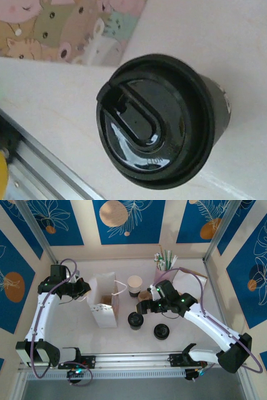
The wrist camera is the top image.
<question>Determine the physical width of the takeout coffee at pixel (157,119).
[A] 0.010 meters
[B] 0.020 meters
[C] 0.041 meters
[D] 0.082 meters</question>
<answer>[D] 0.082 meters</answer>
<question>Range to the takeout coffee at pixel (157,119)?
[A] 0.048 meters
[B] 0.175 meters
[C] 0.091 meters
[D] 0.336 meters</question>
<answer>[B] 0.175 meters</answer>
